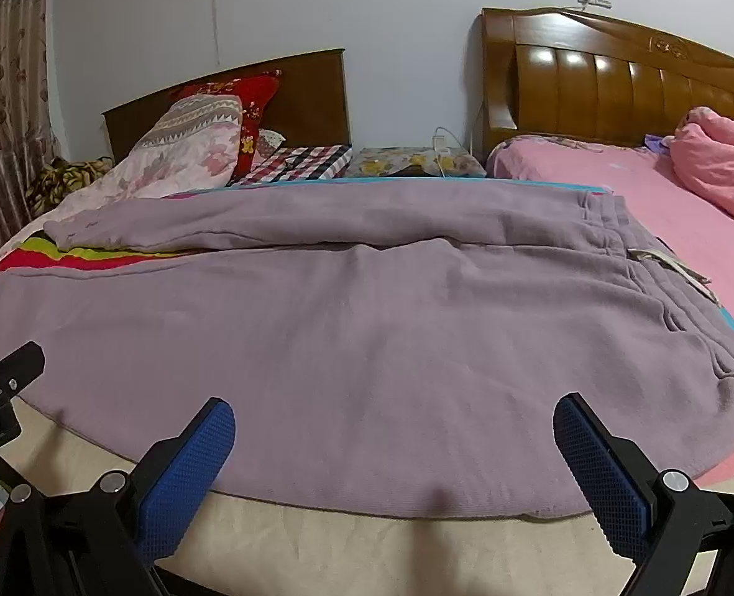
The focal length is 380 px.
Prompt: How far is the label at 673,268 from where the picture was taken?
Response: 10.3 in

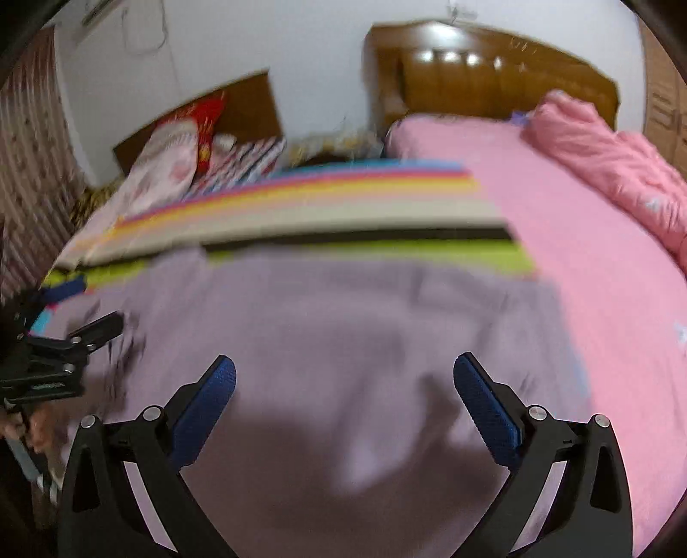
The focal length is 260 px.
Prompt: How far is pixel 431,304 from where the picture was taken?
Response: 7.3 in

